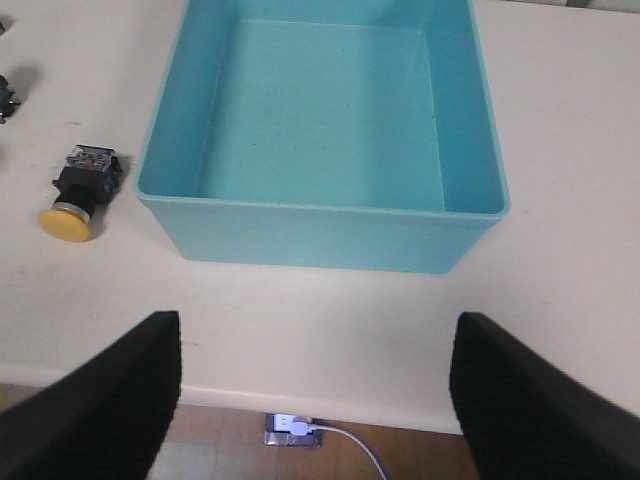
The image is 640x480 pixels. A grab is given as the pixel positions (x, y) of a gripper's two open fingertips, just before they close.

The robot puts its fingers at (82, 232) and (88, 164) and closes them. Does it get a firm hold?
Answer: No

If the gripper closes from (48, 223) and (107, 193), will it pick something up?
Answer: No

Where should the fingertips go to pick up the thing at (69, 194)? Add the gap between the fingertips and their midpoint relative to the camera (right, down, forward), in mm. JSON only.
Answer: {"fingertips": [[49, 192], [121, 202]], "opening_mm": 61, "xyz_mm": [-193, -26, 414]}

